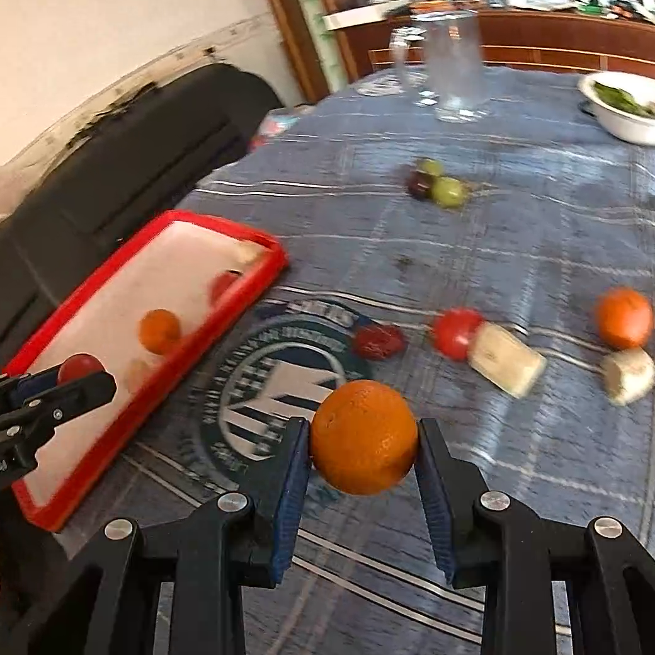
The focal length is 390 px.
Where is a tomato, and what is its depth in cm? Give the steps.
Location: (455, 330)
Edge pixels: (442, 355), (465, 308)
Apparent span = √((465 − 442)² + (355 − 308)²) = 52 px
Real span ≈ 2.9 cm
Distance from the camera = focal length × real span / apparent span = 390 × 2.9 / 52 = 21.8 cm
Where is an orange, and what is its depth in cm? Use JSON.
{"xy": [363, 438], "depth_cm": 10.4}
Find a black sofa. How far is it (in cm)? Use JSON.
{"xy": [110, 165], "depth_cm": 86.1}
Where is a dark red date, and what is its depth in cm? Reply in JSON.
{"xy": [378, 341], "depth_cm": 22.6}
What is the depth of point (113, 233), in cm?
88.2
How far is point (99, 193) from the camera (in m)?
0.84
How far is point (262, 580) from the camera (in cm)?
6.4
